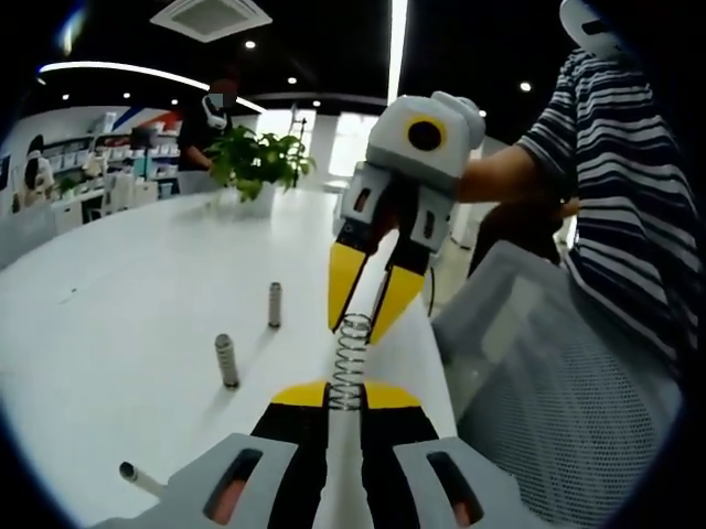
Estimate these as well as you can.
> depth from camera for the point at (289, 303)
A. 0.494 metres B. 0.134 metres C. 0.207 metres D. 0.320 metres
D
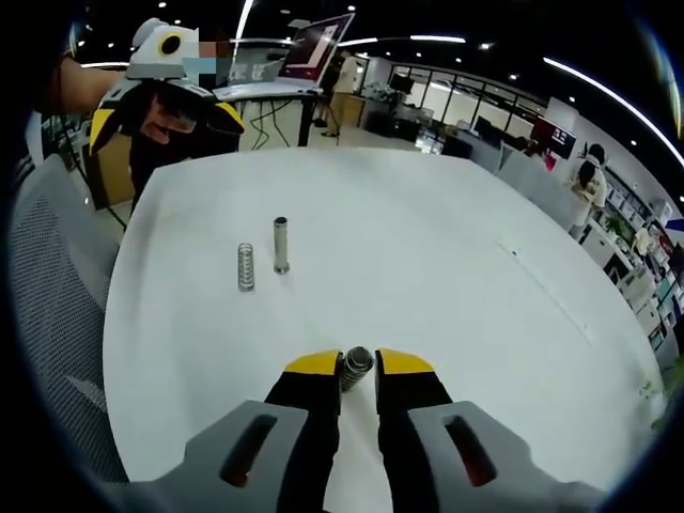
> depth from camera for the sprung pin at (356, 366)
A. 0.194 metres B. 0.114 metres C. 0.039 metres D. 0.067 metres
B
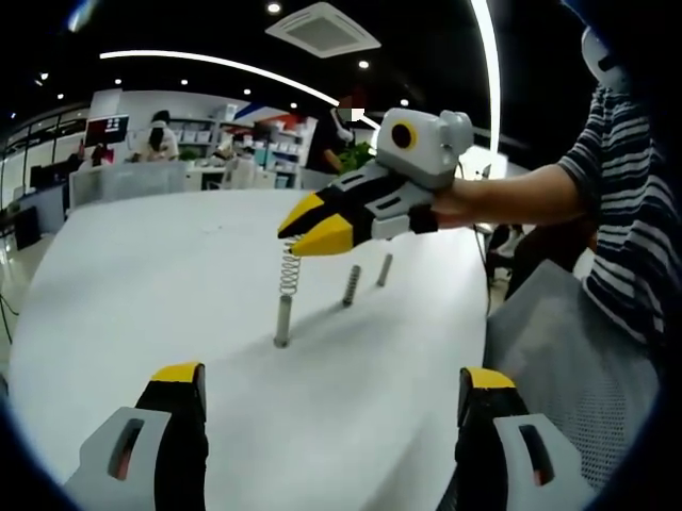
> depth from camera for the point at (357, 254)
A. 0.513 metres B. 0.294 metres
A
